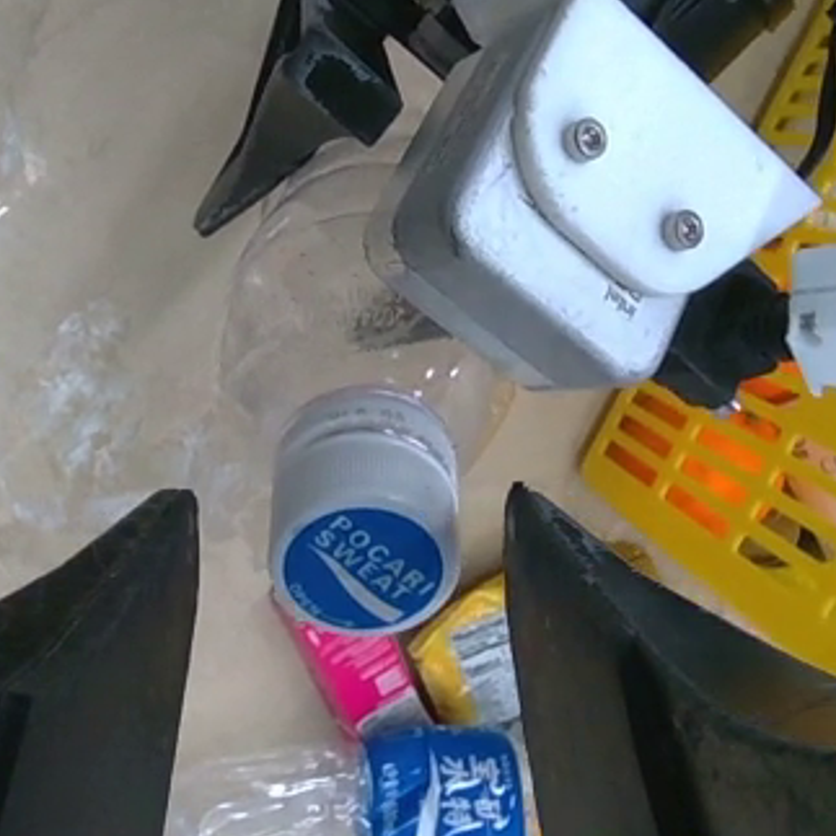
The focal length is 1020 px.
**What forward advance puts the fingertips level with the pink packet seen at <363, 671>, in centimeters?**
11.2 cm.

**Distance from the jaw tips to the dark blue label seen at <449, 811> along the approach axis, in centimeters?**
5.9 cm in the pointing direction.

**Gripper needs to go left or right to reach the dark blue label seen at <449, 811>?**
I'd say right.

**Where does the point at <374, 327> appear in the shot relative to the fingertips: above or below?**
The point at <374, 327> appears above the fingertips in the shot.

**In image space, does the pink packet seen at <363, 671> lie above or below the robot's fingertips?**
The pink packet seen at <363, 671> appears below the robot's fingertips in the 2D image.

